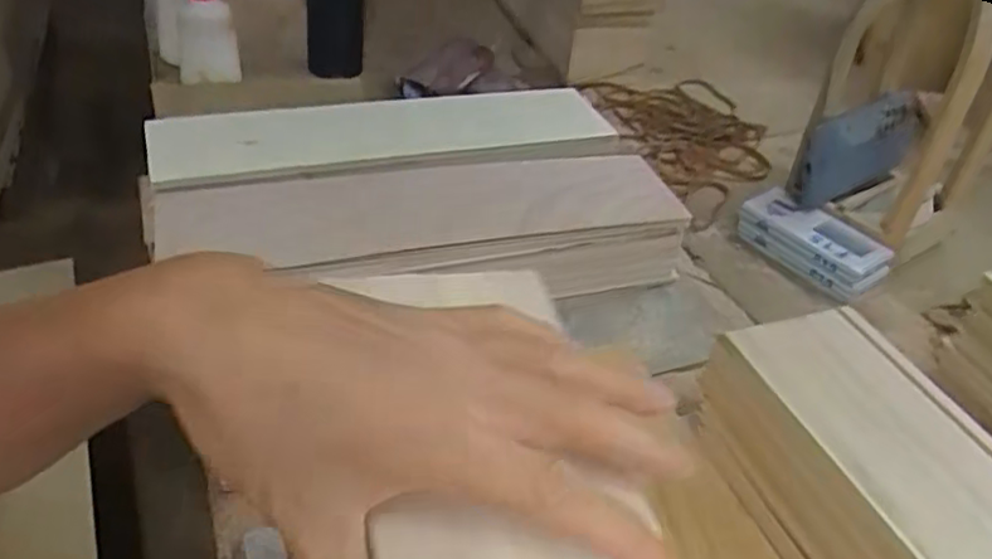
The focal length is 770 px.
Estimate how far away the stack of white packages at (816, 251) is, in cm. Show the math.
Endpoints: (742, 203), (877, 282)
True size: about 14.0 cm
Size in pixels = sqrt((877 - 742)^2 + (282 - 203)^2) = 156 px
Distance = focal length * true size / size in pixels = 770 * 14.0 / 156 = 69.1 cm
